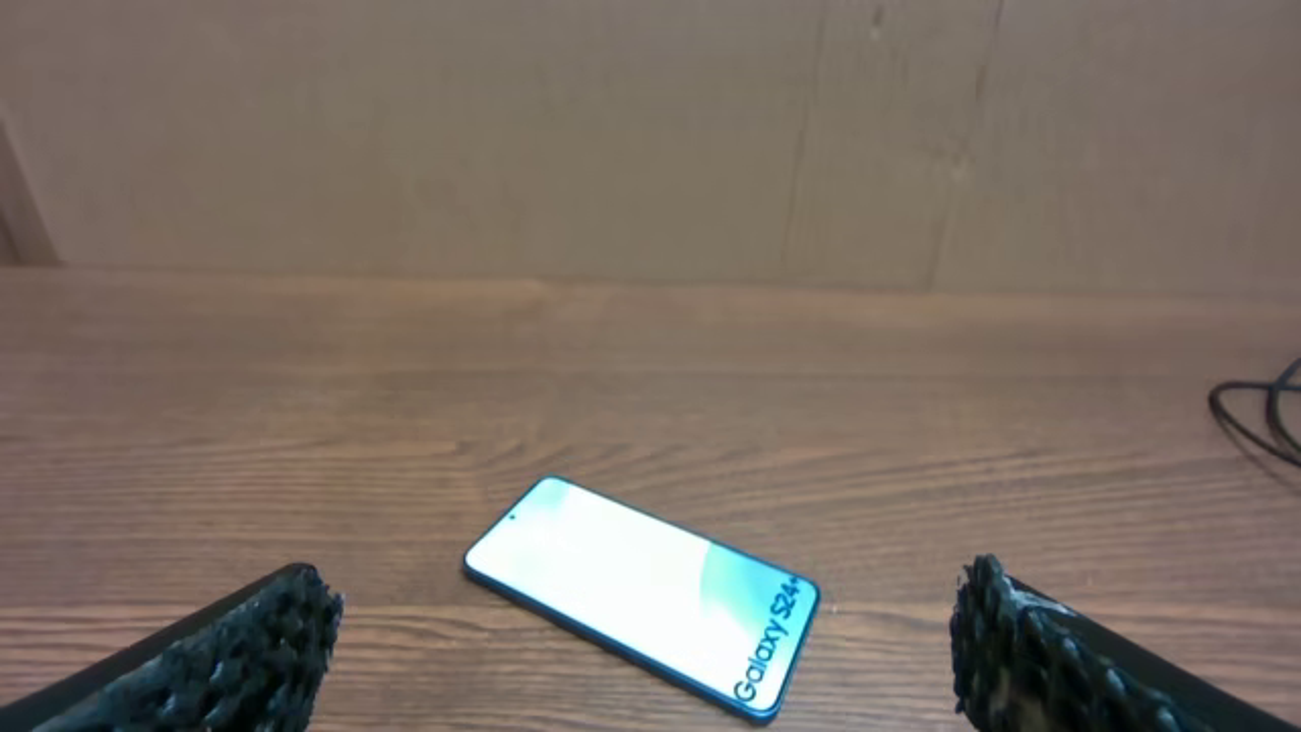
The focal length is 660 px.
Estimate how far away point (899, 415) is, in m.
0.443
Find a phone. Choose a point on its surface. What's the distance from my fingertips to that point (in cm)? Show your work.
Where the fingertips would meet: pixel (645, 600), depth: about 9.5 cm
Phone: pixel (688, 606), depth: about 28.9 cm
Ahead = object depth - fingertip depth = 28.9 - 9.5 = 19.4 cm
Right of the fingertips: about 1.6 cm
Down from the fingertips: about 7.1 cm
Distance = sqrt(ahead^2 + right^2 + down^2) = sqrt(19.4^2 + 1.6^2 + 7.1^2) = 20.7 cm
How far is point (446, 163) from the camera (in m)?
0.562
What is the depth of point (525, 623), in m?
0.294
